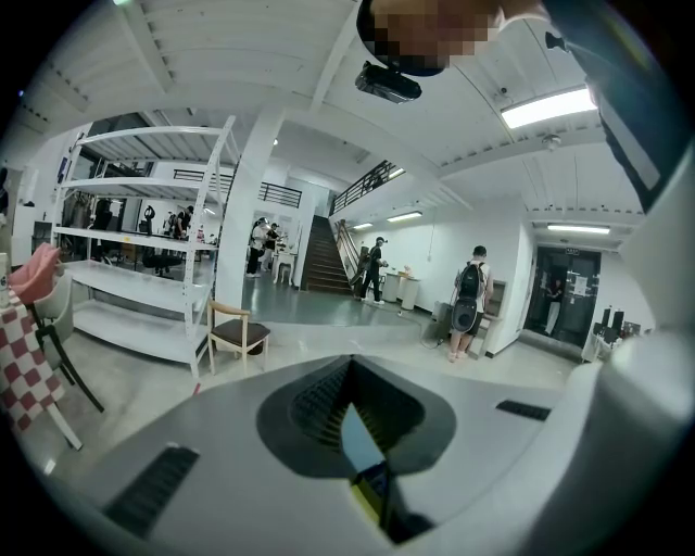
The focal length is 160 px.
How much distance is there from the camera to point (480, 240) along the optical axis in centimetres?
254.7

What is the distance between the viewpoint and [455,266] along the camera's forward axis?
299.9 cm

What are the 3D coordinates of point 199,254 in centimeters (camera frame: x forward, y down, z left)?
(398.2, -66.5, 457.9)

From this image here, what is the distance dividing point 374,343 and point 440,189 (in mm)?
2824

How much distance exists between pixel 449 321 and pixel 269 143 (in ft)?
12.31

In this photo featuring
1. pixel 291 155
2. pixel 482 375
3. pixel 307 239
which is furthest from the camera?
pixel 291 155

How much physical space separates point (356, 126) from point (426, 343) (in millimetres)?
3324

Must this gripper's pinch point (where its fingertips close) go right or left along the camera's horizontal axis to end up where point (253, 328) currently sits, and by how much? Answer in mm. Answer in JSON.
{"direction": "left", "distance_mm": 796}

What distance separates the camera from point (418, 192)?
2853 mm

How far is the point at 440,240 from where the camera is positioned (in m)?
3.39

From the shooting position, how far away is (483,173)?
182.2 centimetres

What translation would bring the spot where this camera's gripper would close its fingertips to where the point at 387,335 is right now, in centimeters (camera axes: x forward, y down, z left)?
(217.9, 81.1, -56.0)

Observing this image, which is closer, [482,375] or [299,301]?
[482,375]

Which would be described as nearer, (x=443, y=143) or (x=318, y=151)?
(x=443, y=143)

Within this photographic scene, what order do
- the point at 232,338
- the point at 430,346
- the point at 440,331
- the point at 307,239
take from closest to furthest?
the point at 232,338, the point at 430,346, the point at 440,331, the point at 307,239

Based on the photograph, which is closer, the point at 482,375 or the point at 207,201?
the point at 207,201

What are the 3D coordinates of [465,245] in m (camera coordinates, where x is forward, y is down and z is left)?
(2.830, -0.604, -2.326)

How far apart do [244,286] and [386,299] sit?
327.1 centimetres

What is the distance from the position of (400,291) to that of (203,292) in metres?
4.00

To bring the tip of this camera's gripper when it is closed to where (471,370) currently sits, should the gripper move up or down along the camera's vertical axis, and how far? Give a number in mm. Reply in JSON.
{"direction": "down", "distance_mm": 1224}

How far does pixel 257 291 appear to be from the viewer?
8.595 ft

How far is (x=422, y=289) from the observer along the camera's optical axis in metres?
3.69

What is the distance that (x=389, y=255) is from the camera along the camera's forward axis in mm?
4896

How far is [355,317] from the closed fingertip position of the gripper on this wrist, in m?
2.37

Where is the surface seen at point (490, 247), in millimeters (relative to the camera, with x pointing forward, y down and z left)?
(2372, -524, -2541)

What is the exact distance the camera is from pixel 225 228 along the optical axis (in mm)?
1256

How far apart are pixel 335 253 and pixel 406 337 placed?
2.95 meters
